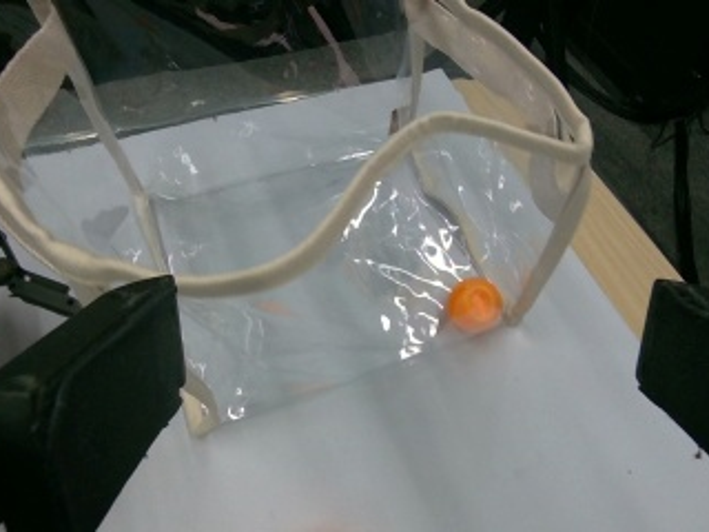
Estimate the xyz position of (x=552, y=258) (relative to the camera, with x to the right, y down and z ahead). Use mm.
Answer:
(110, -4, 263)

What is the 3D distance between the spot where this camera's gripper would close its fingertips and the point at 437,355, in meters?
0.25

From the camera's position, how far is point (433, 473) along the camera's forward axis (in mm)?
312

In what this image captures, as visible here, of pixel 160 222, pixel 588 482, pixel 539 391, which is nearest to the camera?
pixel 588 482

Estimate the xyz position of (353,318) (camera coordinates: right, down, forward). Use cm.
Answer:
(-0.1, 3.9, 36.3)

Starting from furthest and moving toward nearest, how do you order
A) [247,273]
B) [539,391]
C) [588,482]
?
[539,391] > [588,482] > [247,273]

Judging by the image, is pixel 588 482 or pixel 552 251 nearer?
pixel 552 251

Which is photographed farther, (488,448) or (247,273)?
(488,448)

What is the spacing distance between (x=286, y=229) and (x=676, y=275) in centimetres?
35.3

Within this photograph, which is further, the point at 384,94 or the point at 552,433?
the point at 384,94

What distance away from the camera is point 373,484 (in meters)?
0.31

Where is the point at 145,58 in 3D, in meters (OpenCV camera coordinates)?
(-0.137, -0.136, 0.318)

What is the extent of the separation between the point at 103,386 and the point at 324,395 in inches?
10.96

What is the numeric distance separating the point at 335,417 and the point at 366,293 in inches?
3.82

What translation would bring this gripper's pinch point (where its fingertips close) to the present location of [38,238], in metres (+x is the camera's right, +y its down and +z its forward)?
(-0.103, -0.014, 0.029)

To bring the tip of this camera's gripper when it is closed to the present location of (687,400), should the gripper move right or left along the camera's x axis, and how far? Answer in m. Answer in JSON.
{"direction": "right", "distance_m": 0.044}

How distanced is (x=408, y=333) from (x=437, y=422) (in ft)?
0.22

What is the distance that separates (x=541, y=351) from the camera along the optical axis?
36.0 cm

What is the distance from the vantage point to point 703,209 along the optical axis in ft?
4.21

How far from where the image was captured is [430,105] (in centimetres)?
48.5

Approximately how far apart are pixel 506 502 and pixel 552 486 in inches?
1.35

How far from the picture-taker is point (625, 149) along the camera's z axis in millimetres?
1381

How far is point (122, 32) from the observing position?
0.961ft

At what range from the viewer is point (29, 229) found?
14.2cm

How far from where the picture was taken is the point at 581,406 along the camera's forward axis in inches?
13.38

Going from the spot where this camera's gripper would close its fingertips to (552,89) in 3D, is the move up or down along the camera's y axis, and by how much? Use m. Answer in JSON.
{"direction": "up", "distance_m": 0.082}

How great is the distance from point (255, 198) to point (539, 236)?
24.6 centimetres
